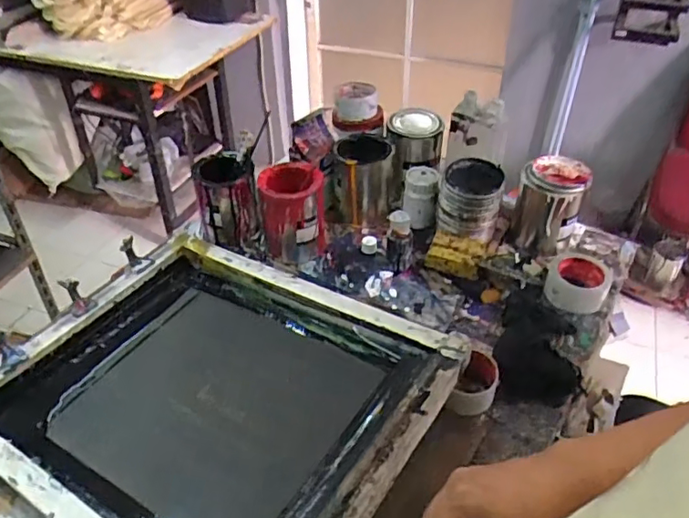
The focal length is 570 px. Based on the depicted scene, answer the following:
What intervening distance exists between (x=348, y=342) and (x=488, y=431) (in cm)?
23.0

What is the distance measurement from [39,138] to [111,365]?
177.5cm

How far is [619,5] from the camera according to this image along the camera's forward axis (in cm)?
196.1

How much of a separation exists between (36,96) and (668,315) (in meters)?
2.428

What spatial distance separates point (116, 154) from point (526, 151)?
172.6cm

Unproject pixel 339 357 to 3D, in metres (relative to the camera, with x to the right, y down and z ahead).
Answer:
(-0.007, 0.142, 0.831)

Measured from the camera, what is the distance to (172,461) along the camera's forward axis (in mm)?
751

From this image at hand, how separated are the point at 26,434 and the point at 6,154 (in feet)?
6.839

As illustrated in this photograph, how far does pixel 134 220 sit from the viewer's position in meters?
2.482

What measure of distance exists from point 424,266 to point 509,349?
21.9 cm

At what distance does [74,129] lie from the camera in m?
2.208

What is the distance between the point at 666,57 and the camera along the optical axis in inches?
88.34

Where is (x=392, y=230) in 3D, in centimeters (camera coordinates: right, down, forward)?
(8.0, -4.8, 96.0)

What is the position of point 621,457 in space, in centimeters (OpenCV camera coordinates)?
(21.7, 15.5, 45.0)

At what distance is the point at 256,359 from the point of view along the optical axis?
848 mm

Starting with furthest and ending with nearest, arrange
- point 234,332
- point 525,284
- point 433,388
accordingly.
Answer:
point 525,284, point 234,332, point 433,388

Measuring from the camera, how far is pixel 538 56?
2.047 metres

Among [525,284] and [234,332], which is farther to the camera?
[525,284]

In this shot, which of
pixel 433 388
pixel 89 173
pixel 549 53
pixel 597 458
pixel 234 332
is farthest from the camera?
pixel 89 173

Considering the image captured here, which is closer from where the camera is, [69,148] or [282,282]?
[282,282]

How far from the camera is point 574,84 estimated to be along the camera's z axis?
2075 mm

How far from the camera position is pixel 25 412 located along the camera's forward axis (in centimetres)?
78.1
